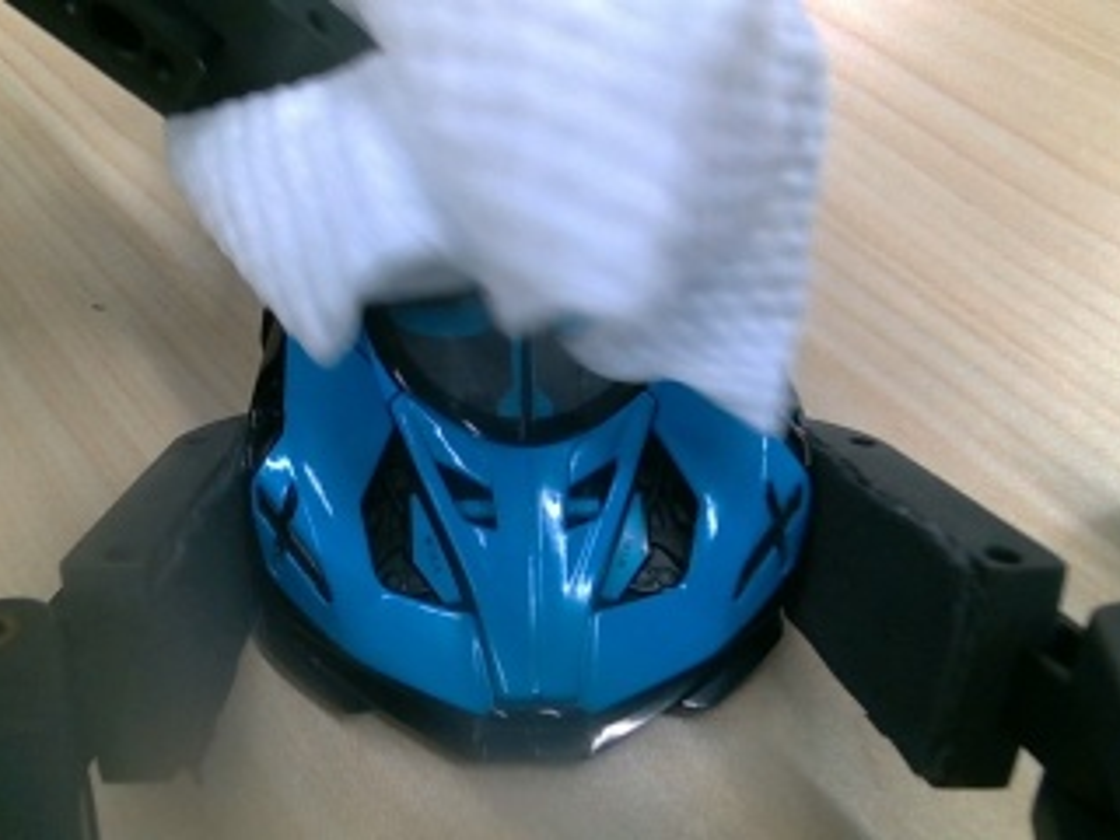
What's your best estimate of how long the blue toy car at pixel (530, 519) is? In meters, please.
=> My estimate is 0.059 m.
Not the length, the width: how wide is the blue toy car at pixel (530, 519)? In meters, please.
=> Approximately 0.041 m.
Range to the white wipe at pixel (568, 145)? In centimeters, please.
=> The camera is 7.0 cm from the white wipe at pixel (568, 145).
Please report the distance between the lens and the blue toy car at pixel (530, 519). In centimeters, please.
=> Around 7.7 cm.
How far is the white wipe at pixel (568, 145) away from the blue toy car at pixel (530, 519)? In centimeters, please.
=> Straight line: 3.6 cm.
